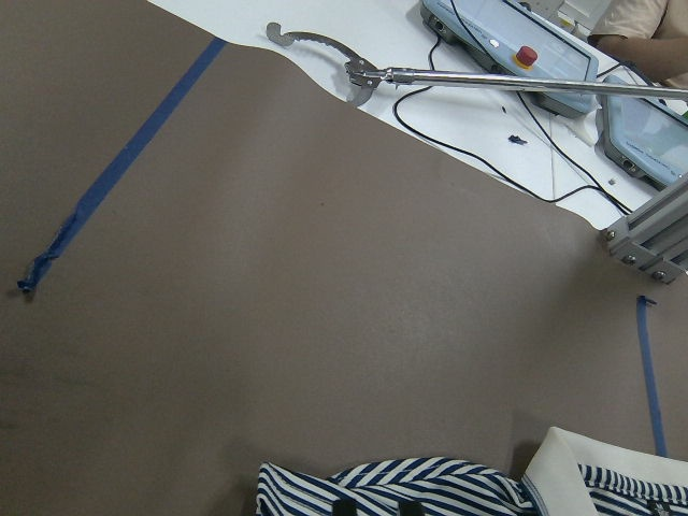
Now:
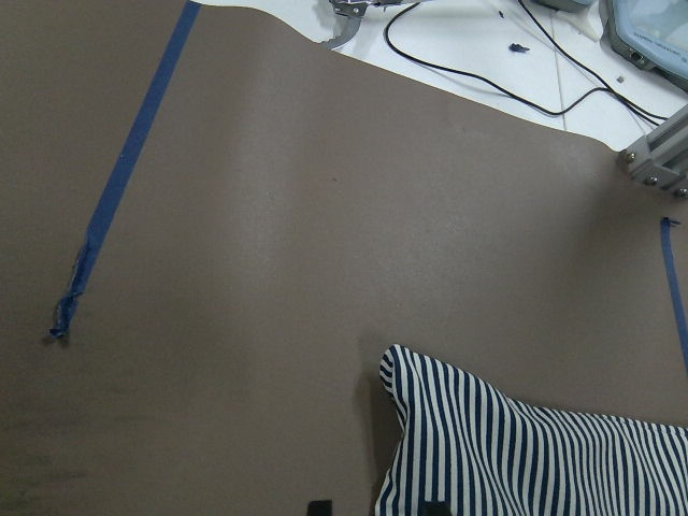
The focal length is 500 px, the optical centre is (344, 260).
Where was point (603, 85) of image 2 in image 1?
[595, 184]
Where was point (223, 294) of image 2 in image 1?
[195, 283]
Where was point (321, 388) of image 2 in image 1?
[276, 390]
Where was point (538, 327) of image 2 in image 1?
[505, 374]
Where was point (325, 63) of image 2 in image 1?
[333, 109]
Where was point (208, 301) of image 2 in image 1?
[178, 287]
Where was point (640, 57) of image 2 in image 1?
[631, 165]
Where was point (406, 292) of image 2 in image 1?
[377, 317]
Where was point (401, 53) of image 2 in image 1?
[407, 126]
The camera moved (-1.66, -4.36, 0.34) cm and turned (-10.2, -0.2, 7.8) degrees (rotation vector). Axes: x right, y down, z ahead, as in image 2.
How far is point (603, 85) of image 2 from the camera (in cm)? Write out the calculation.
In image 1: (595, 184)
Lens distortion: small
Corrected for the turn = (595, 184) rotated by (10.2, 0.2, -7.8) degrees = (591, 53)
Parallax in y = 53 − 85 = -32 px
Pixels from centre = 53 − 260 = -207 px
Depth = (focal length × move down − pixels from centre × move ahead) / parallax = (500 × (-4.36) − (-207) × 0.34) / (-32) = (-2180 − (-70.38)) / (-32) = -2109.62 / (-32) = 65.9 cm
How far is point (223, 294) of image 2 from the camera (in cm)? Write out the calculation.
In image 1: (195, 283)
Lens distortion: small
Corrected for the turn = (195, 283) rotated by (10.2, 0.2, -7.8) degrees = (195, 214)
Parallax in y = 214 − 294 = -80 px
Pixels from centre = 214 − 260 = -46 px
Depth = (focal length × move down − pixels from centre × move ahead) / parallax = (500 × (-4.36) − (-46) × 0.34) / (-80) = (-2180 − (-15.64)) / (-80) = -2164.36 / (-80) = 27.1 cm
